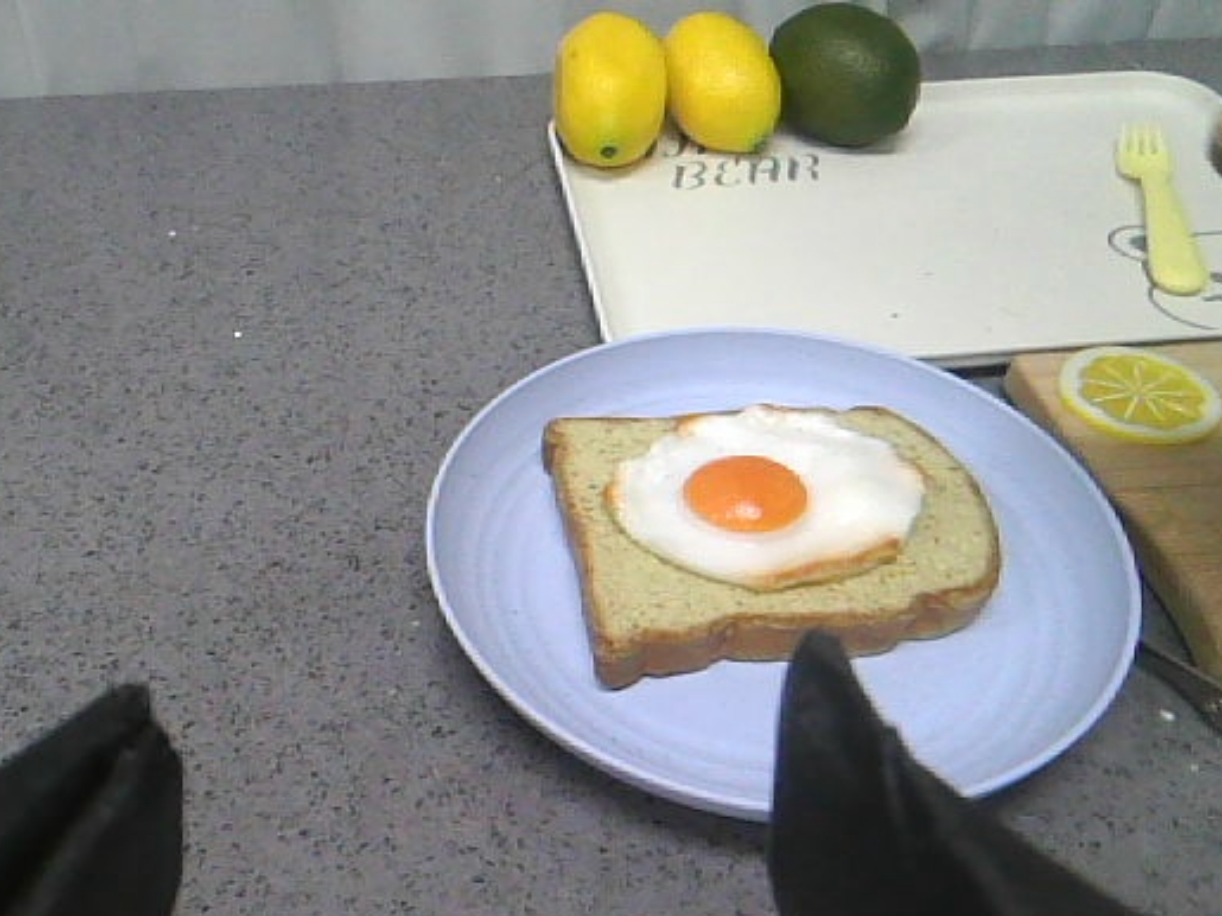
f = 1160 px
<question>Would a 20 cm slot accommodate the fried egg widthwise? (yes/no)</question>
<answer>Yes</answer>
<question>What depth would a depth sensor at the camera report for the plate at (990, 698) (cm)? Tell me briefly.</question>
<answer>Around 35.5 cm.</answer>
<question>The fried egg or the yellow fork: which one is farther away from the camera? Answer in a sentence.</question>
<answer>That would be the yellow fork.</answer>
